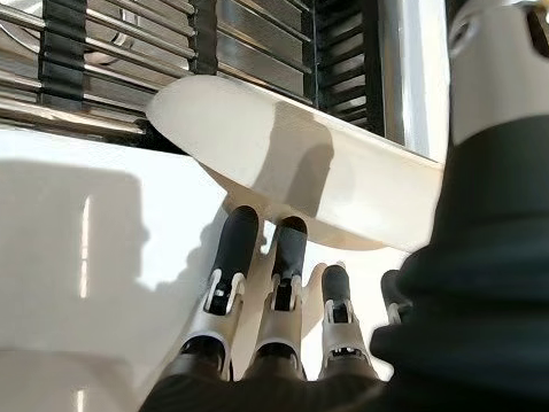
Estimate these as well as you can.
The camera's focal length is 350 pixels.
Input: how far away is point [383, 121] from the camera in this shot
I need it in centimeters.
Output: around 28.7 cm
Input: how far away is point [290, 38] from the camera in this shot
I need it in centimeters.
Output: around 32.5 cm
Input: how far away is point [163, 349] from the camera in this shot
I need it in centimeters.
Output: around 14.3 cm
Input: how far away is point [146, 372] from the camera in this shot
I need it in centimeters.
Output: around 13.8 cm
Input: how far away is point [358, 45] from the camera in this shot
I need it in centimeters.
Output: around 30.6 cm
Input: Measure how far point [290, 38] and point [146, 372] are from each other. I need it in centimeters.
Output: around 29.4 cm
